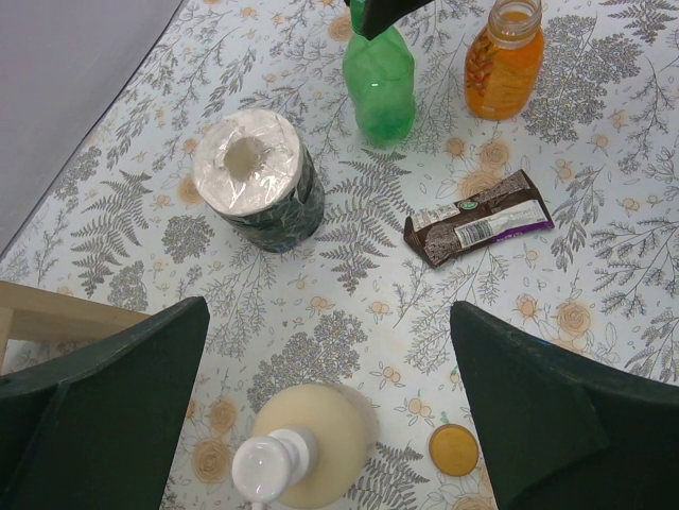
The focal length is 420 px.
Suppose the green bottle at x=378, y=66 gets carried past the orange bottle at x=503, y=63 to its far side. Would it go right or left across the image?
right
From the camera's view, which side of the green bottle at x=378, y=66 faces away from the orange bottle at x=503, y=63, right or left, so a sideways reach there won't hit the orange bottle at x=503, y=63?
left
